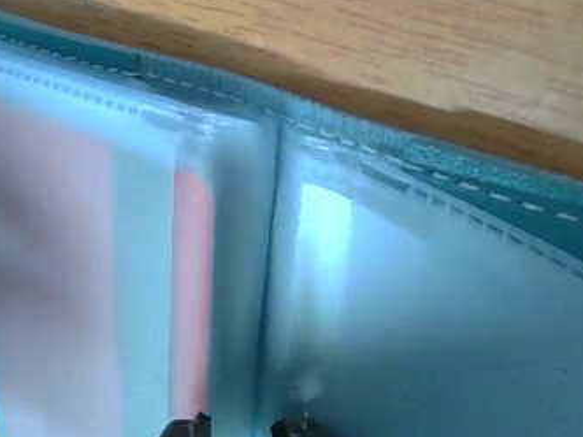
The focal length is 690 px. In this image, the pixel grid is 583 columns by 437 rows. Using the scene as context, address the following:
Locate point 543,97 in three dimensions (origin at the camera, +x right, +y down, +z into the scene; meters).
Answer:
(0.023, -0.011, 0.065)

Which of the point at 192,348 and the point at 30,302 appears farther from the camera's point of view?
the point at 30,302

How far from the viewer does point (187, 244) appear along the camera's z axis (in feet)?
0.274

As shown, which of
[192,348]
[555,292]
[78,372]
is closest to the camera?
[555,292]

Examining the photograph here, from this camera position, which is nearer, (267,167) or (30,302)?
(267,167)

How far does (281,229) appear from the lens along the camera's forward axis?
0.277 feet

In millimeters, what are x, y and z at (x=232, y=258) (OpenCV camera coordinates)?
(-7, 5, 84)

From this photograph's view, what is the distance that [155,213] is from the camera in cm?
8.5

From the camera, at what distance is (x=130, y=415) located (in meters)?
0.104

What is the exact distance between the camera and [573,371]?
0.068m

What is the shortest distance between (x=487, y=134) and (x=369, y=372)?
32 mm

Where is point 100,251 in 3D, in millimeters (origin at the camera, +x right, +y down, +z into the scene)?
(-27, 5, 95)

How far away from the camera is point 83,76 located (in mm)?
88

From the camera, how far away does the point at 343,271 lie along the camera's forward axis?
8.1cm

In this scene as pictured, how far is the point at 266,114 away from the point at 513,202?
0.097ft

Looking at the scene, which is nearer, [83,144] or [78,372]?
[83,144]

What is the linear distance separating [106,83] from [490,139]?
0.047 m

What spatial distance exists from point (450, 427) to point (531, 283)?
2.1 centimetres

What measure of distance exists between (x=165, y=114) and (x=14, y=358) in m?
0.069

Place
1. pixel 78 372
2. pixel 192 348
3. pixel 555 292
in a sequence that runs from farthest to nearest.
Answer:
1. pixel 78 372
2. pixel 192 348
3. pixel 555 292

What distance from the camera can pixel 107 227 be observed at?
3.63 inches

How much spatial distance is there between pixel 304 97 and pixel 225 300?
27 mm

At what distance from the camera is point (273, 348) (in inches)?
3.62
